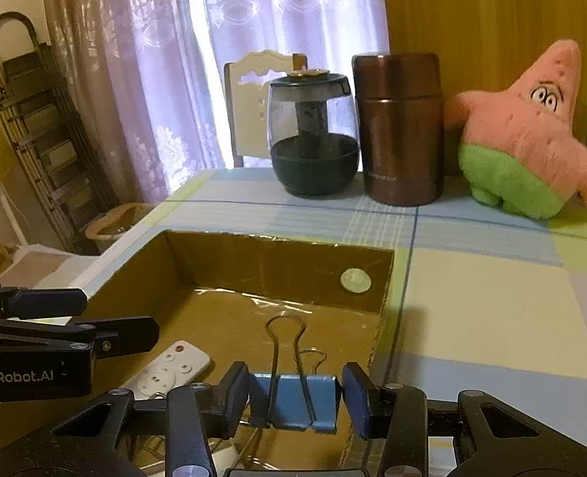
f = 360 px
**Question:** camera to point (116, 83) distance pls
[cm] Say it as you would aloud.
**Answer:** One hundred fifty-five centimetres

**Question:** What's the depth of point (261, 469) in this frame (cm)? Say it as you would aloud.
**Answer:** Eighteen centimetres

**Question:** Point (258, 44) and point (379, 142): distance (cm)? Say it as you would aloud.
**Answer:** One hundred eleven centimetres

